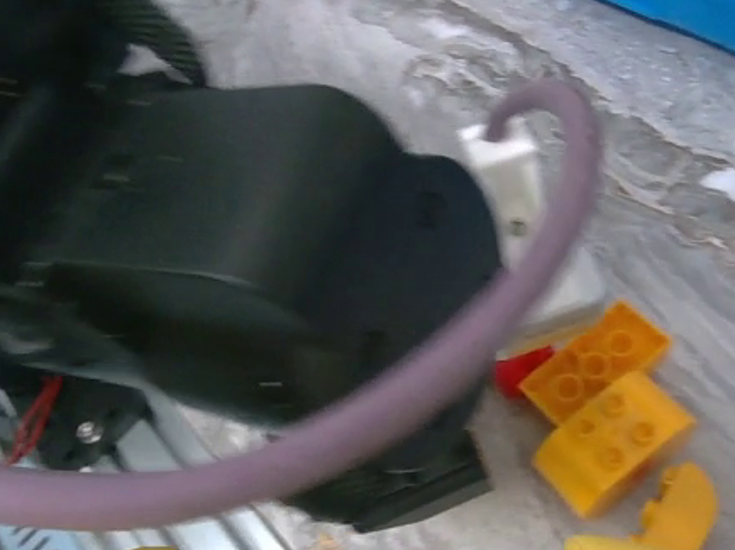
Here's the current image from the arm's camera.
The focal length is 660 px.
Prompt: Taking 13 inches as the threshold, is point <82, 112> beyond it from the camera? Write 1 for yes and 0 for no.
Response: 0

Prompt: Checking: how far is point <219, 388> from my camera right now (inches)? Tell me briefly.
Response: 5 inches or so.

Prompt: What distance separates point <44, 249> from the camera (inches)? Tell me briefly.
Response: Roughly 5 inches.

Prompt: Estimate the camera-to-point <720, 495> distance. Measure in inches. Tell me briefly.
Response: Roughly 11 inches.

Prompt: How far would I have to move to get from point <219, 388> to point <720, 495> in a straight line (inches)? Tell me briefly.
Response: I get 10 inches.

